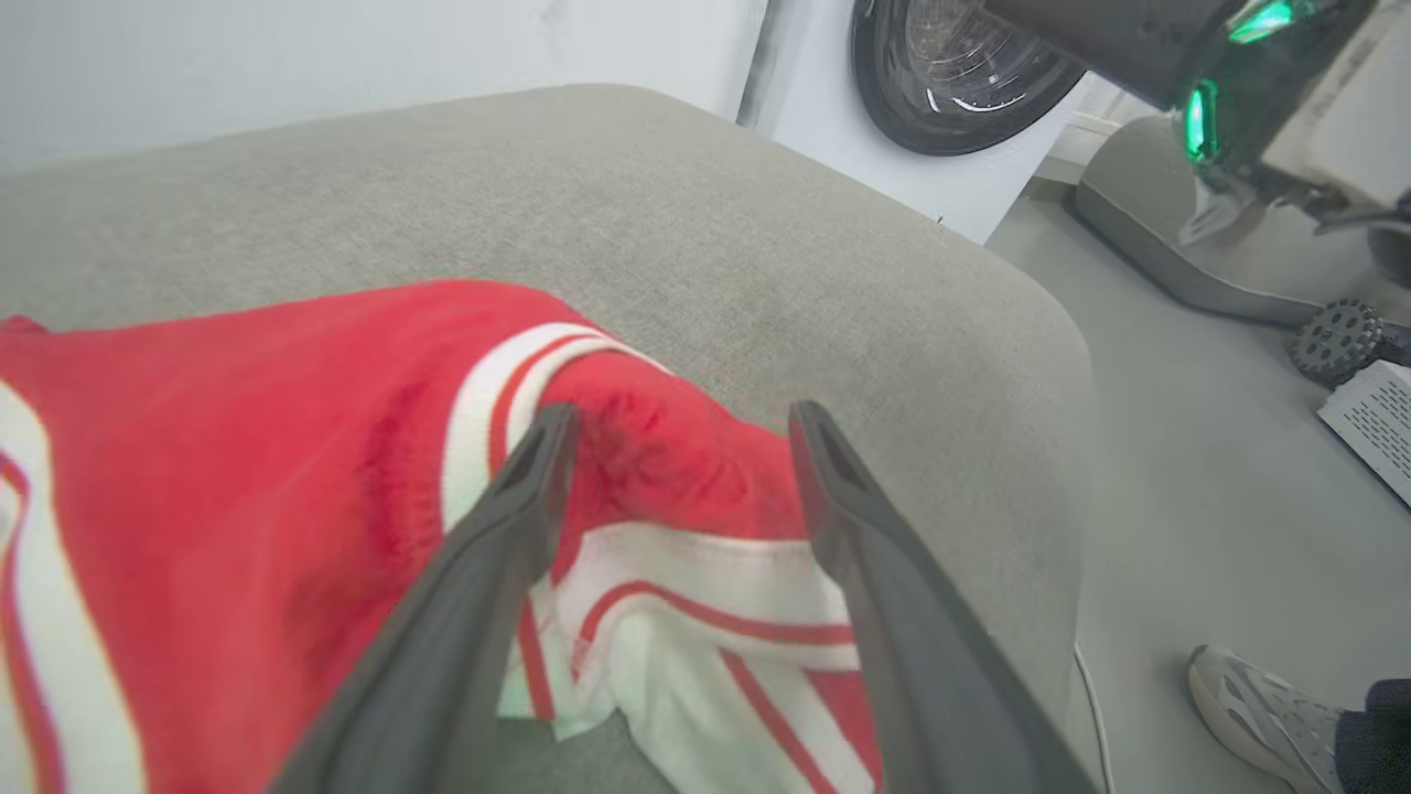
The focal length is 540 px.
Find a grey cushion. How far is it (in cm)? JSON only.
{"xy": [585, 191], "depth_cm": 29.9}
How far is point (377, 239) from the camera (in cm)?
21.8
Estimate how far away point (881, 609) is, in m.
0.064
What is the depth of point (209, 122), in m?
0.415
